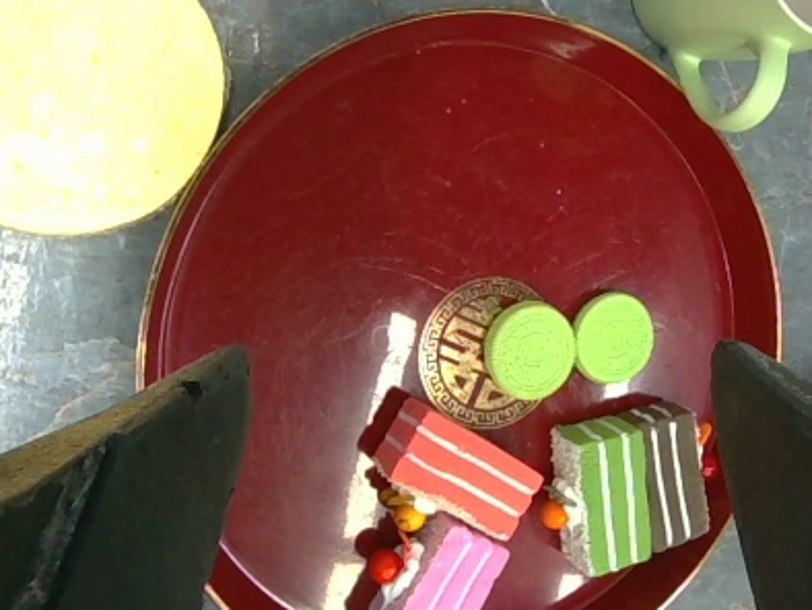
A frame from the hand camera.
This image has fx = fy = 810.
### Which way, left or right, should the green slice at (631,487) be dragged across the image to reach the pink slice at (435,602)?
Left.

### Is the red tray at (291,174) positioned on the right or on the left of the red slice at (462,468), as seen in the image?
Left.

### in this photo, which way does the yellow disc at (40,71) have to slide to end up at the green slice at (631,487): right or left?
Right.

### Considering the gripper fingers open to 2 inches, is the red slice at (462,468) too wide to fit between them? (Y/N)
N.

